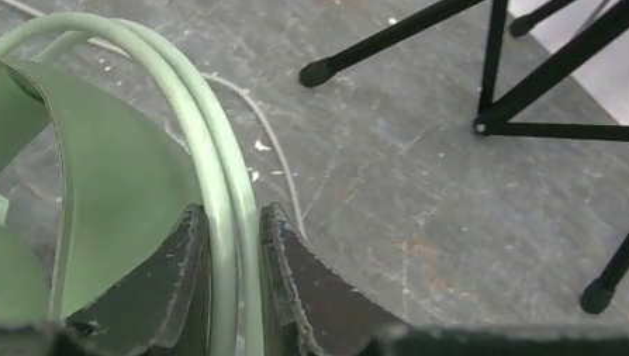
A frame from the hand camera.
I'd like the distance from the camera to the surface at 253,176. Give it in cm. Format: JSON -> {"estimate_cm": 41}
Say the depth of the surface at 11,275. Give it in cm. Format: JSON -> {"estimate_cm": 25}
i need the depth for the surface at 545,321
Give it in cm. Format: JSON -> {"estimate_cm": 46}
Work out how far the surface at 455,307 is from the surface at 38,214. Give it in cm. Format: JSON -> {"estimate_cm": 28}
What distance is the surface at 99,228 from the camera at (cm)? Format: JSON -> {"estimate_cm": 15}
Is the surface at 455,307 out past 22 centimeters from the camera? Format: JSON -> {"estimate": true}
